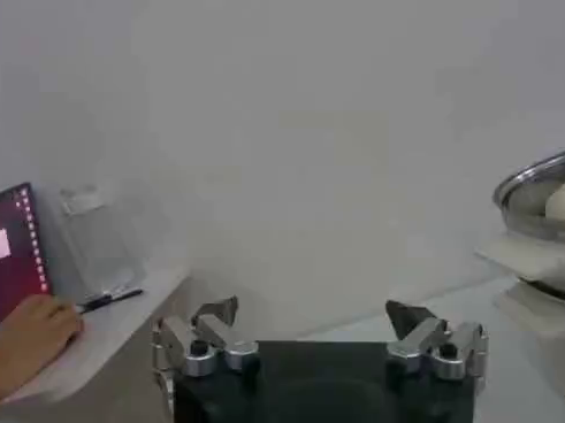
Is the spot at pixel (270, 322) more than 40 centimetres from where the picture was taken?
yes

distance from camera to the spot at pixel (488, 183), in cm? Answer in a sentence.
It's 63.2 centimetres away.

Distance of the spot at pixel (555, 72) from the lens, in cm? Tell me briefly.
Roughly 57.5 centimetres.

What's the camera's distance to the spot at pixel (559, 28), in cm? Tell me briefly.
55.9 centimetres from the camera.

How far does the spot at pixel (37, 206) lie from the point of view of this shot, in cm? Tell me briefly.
Roughly 74.4 centimetres.

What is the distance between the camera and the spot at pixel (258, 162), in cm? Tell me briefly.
About 67.1 centimetres from the camera.

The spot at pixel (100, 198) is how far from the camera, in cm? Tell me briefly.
Approximately 69.4 centimetres.

